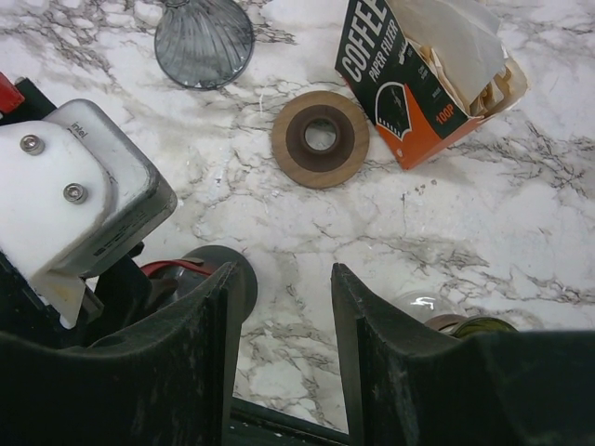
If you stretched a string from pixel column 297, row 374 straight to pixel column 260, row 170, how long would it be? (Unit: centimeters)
21.6

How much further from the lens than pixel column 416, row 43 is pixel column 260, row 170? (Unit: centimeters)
10.5

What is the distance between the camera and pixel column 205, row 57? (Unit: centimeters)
39.2

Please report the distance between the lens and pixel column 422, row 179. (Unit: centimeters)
37.9

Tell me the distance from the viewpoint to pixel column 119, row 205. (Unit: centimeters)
10.9

